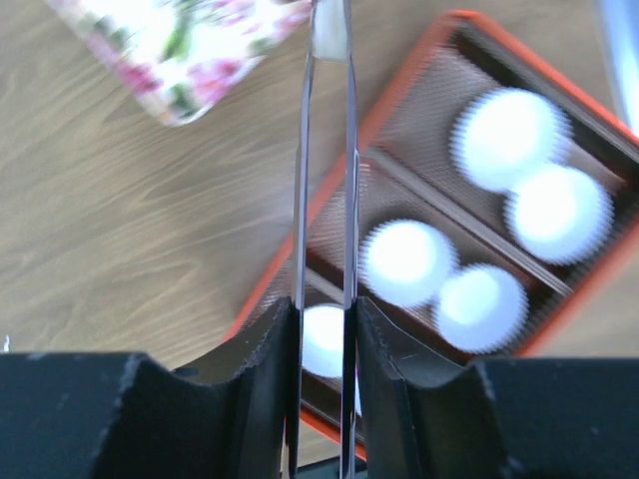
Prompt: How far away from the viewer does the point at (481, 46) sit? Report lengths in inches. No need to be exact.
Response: Roughly 11 in.

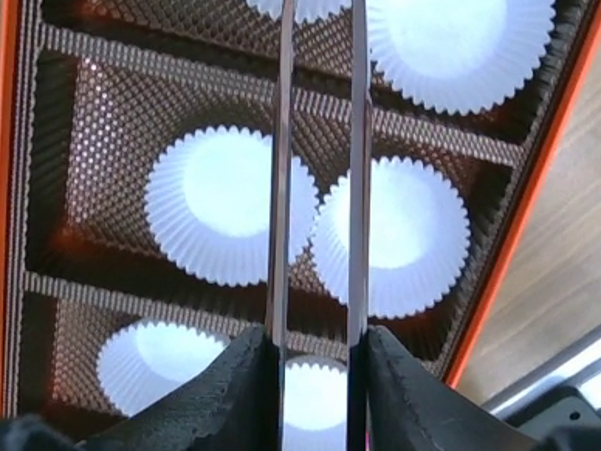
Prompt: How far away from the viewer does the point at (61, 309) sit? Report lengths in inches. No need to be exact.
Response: Roughly 11 in.

